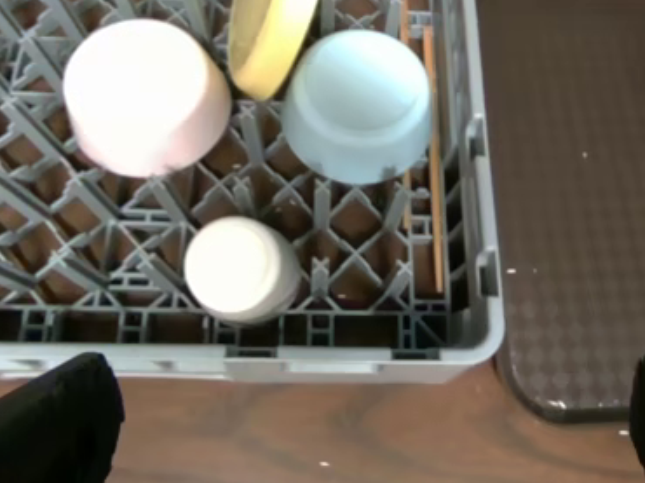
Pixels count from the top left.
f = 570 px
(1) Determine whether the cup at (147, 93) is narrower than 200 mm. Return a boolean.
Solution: true
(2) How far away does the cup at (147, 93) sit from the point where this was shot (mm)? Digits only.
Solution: 385
